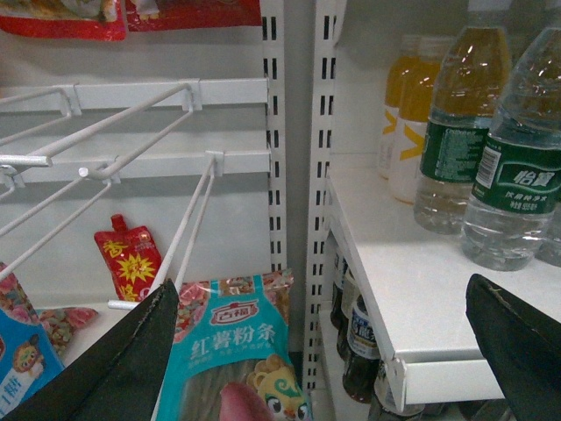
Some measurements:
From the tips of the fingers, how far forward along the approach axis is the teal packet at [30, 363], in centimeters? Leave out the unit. 15.7
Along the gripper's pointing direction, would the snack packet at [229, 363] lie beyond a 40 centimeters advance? No.
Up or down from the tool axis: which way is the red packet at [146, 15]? up
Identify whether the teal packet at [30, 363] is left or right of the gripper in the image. left
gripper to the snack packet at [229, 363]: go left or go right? left
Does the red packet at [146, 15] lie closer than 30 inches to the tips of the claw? Yes.
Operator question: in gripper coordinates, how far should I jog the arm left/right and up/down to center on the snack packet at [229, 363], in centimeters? 8.6 to the left / 32.7 down
